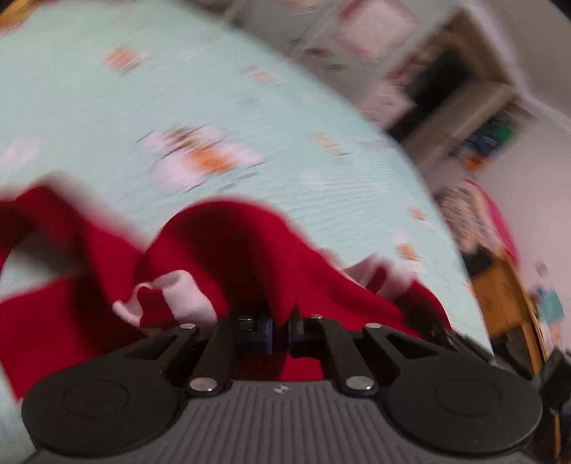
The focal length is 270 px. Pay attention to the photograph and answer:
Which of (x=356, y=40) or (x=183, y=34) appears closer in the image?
(x=183, y=34)

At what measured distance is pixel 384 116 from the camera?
2195 millimetres

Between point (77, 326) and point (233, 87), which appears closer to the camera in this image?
point (77, 326)

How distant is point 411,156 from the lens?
2.803 meters

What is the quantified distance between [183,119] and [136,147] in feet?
0.385

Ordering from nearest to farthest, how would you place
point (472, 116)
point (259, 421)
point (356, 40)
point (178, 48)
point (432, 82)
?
point (259, 421) < point (178, 48) < point (356, 40) < point (472, 116) < point (432, 82)

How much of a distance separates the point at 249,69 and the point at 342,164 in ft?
1.448

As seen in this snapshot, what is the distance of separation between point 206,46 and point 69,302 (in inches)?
32.82

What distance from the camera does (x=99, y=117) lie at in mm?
257

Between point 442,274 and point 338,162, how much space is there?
1.581ft

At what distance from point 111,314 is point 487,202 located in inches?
82.08

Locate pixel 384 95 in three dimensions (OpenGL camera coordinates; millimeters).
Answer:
(948, 1353, -2033)

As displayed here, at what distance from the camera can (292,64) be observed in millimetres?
1201

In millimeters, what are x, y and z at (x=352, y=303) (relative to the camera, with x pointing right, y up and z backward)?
(56, -48, -201)

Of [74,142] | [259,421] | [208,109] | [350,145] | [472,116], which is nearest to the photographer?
[259,421]

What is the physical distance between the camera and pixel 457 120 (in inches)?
88.76

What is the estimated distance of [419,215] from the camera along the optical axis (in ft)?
2.993

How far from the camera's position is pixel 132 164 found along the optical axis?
0.259 m

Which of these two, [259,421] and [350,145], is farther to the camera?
[350,145]

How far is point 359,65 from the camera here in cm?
185.8

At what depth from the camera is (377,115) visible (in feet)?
7.189

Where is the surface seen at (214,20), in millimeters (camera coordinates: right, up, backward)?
(-351, 1166, -993)

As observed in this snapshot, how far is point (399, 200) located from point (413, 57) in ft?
7.301
